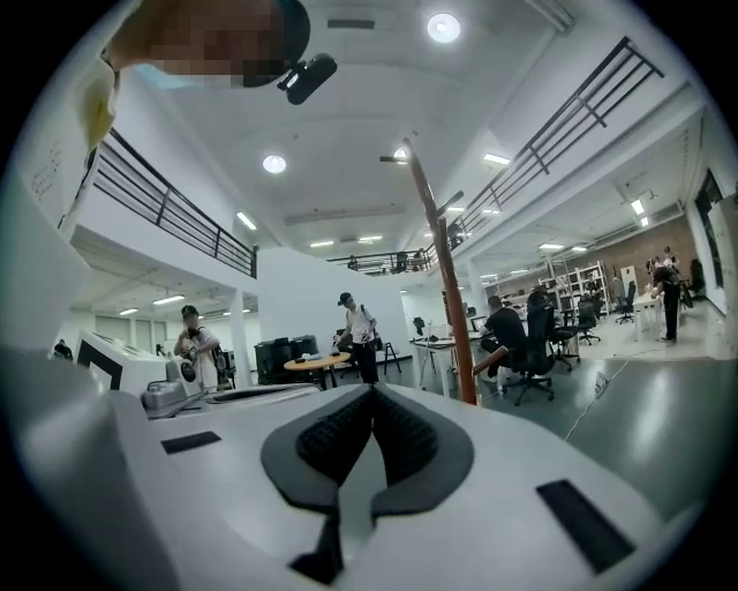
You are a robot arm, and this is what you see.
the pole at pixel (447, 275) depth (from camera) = 39 centimetres
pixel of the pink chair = pink chair not visible
